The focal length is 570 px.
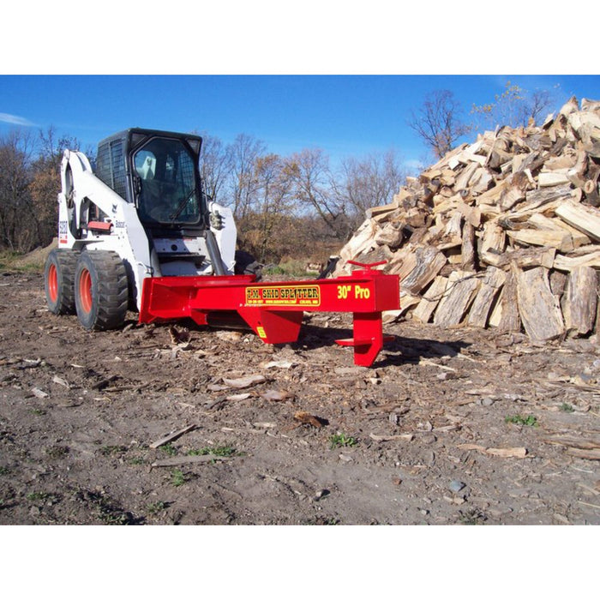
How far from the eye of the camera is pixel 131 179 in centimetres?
763

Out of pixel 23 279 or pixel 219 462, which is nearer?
pixel 219 462

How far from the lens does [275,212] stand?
27562 mm

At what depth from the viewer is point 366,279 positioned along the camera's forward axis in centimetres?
518

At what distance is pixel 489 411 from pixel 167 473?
9.17ft

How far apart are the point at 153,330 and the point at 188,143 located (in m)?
2.76

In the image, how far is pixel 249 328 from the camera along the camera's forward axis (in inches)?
295

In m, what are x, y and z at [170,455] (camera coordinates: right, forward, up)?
(-0.88, 3.86, -1.06)

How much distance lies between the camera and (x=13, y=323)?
8555mm

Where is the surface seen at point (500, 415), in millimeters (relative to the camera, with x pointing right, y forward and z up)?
(1684, 4770, -970)

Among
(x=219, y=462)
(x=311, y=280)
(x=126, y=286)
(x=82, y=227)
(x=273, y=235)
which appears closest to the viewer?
(x=219, y=462)

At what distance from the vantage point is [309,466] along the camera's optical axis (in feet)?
12.3

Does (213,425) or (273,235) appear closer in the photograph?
(213,425)

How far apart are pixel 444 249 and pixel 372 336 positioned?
171 inches

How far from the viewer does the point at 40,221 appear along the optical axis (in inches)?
1042

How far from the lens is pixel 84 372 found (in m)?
5.84

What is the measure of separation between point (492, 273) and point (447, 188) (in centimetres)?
334

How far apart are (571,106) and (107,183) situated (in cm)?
882

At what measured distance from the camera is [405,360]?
636 cm

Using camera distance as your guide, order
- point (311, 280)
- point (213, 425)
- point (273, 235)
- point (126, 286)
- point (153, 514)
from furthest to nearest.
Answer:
point (273, 235)
point (126, 286)
point (311, 280)
point (213, 425)
point (153, 514)

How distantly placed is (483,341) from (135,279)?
458 centimetres

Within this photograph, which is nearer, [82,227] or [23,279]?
[82,227]

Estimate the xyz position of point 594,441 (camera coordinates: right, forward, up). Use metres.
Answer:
(2.16, 4.15, -1.04)
